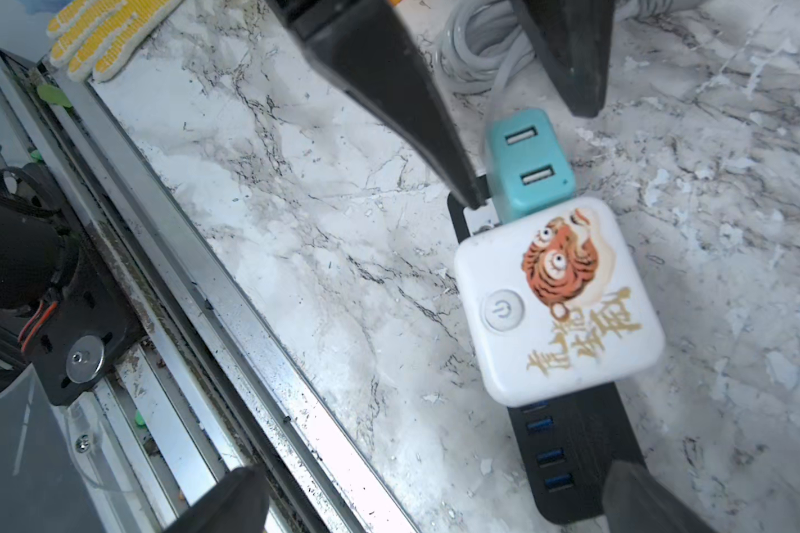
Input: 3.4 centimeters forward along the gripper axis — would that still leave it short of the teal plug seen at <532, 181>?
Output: Yes.
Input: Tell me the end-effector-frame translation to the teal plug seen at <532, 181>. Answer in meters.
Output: It's 0.039 meters to the right, 0.054 meters up and 0.078 meters forward.
